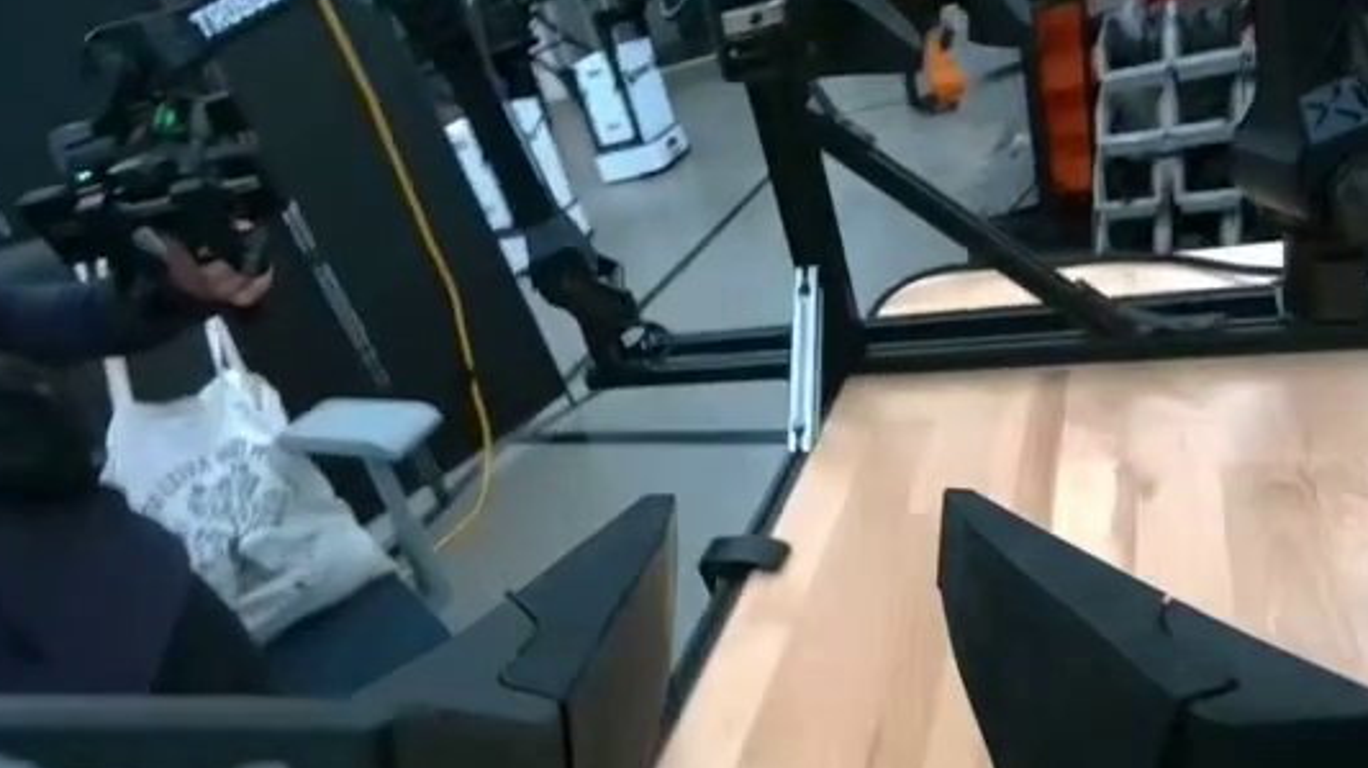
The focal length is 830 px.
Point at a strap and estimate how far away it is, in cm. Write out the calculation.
Position in the image: (748, 556)
Endpoints: (699, 571), (784, 542)
Apparent size = sqrt((784 - 699)^2 + (571 - 542)^2) = 90 px
Physical size ≈ 6.2 cm
Depth = focal length * physical size / apparent size = 830 * 6.2 / 90 = 57.2 cm
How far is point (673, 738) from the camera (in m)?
0.458
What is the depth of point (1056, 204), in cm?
249.6
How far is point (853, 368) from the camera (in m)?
0.717
